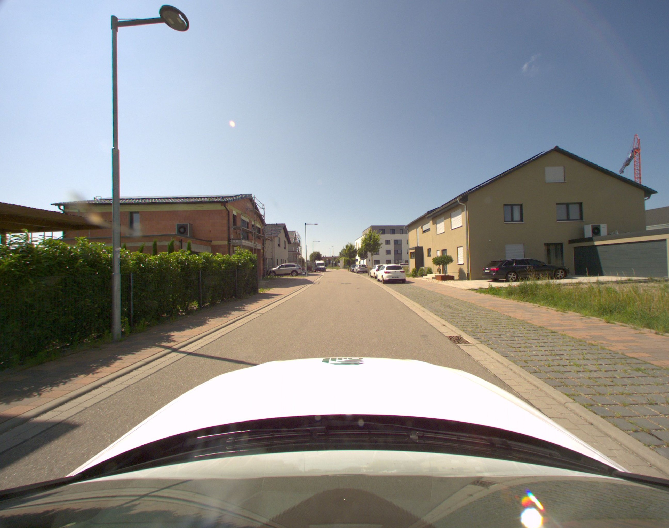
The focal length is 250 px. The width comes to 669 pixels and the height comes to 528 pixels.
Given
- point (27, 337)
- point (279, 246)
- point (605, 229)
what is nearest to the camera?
point (27, 337)

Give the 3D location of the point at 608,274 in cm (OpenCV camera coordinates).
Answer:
(1676, 74, 1556)

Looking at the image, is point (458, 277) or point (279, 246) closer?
point (458, 277)

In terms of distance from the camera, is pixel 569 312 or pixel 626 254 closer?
pixel 569 312

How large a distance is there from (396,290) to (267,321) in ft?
30.3

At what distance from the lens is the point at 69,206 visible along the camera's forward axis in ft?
57.1

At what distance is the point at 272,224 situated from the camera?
37.6 m

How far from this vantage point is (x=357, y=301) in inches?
404

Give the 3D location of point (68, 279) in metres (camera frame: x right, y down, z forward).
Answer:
(-4.94, 0.30, 4.57)

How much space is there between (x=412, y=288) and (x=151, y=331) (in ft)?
41.6

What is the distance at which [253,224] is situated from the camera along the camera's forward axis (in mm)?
21168

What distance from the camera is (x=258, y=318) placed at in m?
7.08

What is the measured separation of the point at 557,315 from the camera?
6534 mm

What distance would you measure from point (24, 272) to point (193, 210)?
1586 cm

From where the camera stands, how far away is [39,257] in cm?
410

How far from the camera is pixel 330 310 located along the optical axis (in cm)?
829

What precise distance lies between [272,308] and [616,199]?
2507cm

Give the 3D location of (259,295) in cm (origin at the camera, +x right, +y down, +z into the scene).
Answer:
(-378, 155, 1189)

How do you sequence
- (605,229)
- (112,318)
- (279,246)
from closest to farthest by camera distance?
(112,318) < (605,229) < (279,246)

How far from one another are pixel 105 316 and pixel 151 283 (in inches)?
50.4

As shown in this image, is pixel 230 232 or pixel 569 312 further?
pixel 230 232

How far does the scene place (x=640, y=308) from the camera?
226 inches

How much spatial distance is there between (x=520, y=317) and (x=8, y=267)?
10.0 metres
